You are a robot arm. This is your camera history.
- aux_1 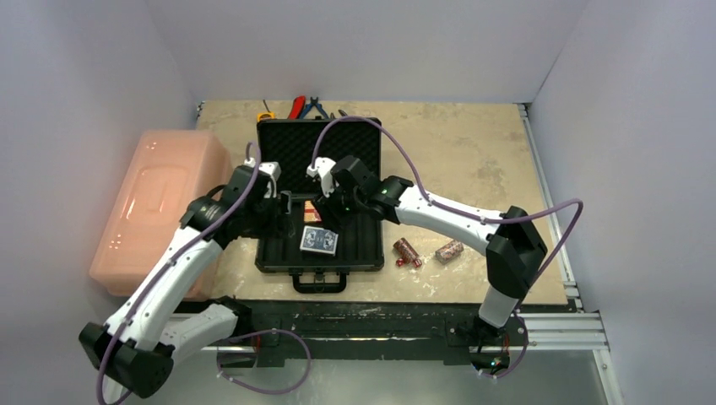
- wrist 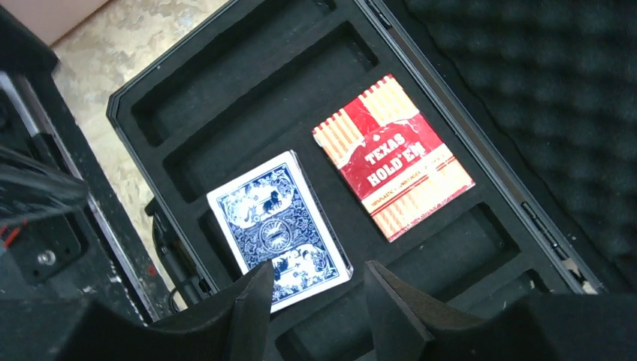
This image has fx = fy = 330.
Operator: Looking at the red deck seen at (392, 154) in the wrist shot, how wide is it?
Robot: 9.0 centimetres
